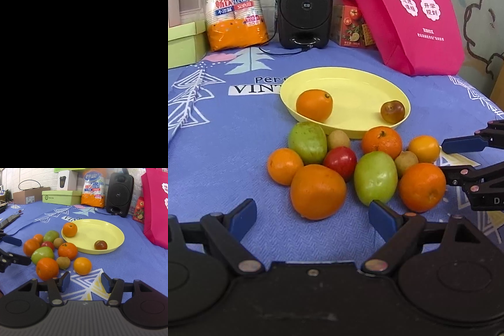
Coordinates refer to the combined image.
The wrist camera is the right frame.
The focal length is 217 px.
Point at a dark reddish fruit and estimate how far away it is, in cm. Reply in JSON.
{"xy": [392, 110], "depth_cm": 25.7}
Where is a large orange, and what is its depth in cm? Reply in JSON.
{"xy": [317, 191], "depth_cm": 15.1}
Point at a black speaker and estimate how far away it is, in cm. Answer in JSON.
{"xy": [305, 2], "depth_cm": 40.6}
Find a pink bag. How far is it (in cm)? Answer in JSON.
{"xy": [406, 14], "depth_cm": 40.2}
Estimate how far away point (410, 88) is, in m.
0.371
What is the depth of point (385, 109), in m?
0.262
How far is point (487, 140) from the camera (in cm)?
17.7
